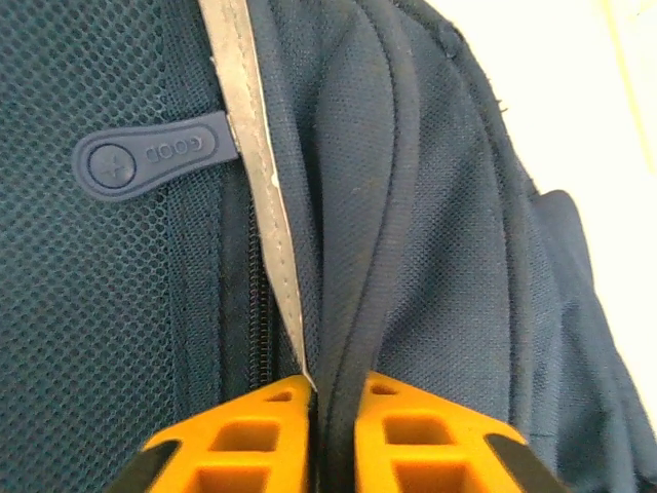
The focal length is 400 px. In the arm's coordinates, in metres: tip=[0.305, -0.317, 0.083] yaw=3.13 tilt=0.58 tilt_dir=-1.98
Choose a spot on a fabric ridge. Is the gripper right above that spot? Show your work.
Fabric ridge: at (344, 257)
Going straight down, the gripper lands at: (333, 395)
Gap right in the image ≈ -0.002 m
Gap up in the image ≈ 0.031 m
Image right, in the arm's axes = (cos(yaw), sin(yaw)) = (cos(3.13), sin(3.13)) = (-1.000, 0.012)
Image up, in the arm's axes = (-sin(yaw), cos(yaw)) = (-0.012, -1.000)
Move = gap right * image right + gap up * image up = -0.002 * (-1.000, 0.012) + 0.031 * (-0.012, -1.000) = (0.002, -0.031) m
Goal = tip + move = (0.305, -0.317) + (0.002, -0.031) = (0.307, -0.348) m
Distance to move = sqrt(0.002^2 + (-0.031)^2) = 0.031 m
Lined up (within 0.02 m)? 0.031 >= 0.02, so no
